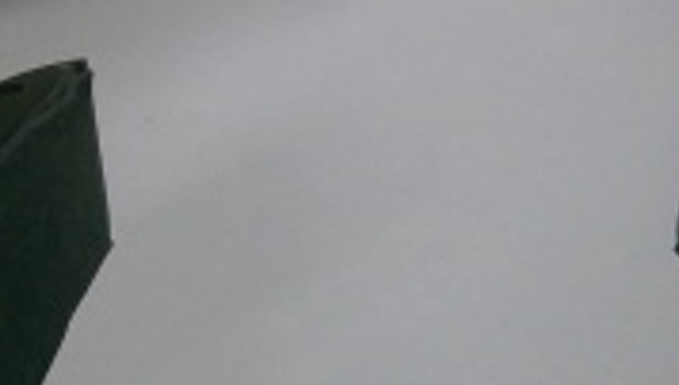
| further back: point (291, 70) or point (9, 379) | Point (291, 70). |
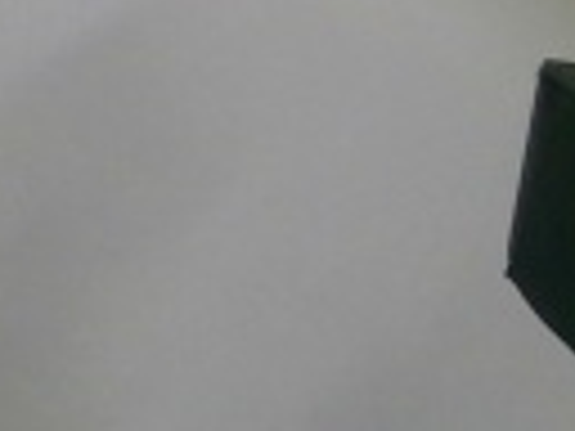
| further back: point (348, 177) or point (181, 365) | Point (348, 177). |
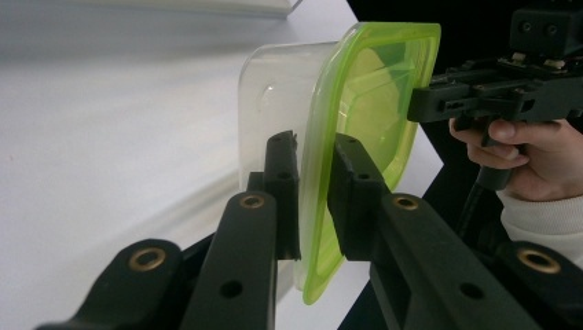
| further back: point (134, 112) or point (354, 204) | Point (134, 112). |
